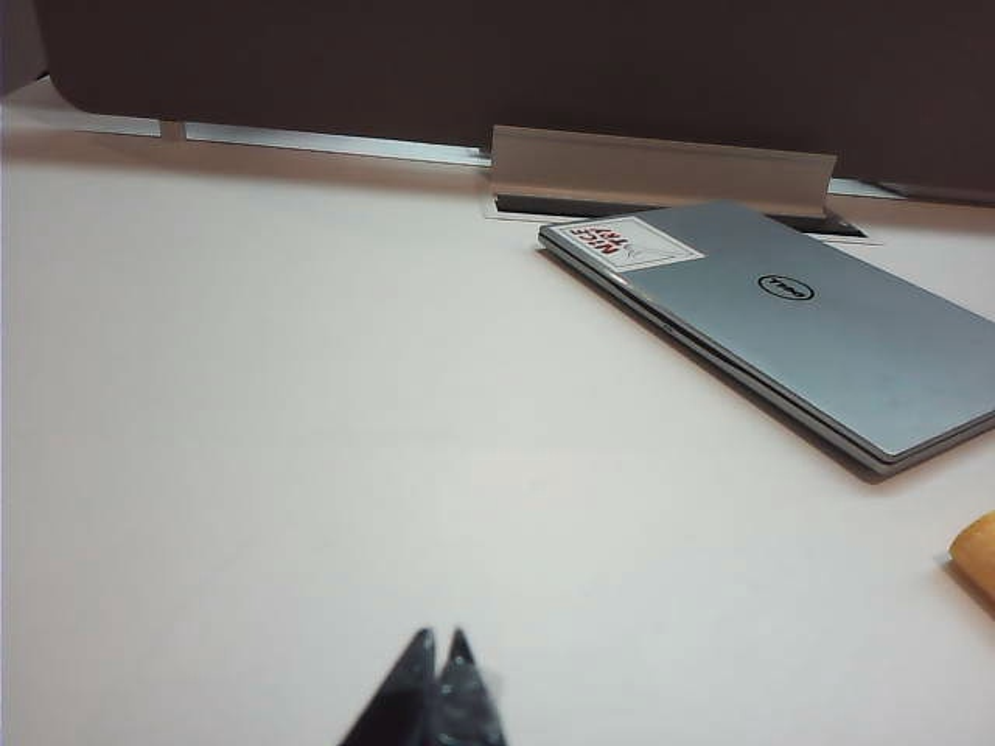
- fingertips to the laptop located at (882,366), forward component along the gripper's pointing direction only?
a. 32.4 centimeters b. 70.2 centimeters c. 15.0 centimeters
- a.
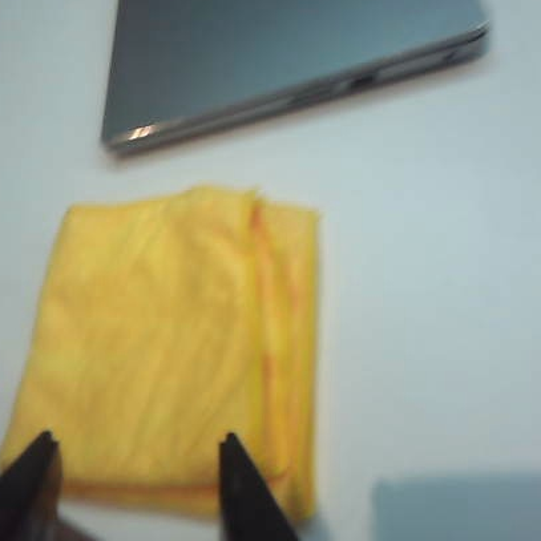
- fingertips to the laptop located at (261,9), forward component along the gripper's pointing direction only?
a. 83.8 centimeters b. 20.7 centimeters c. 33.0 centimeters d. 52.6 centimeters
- c.
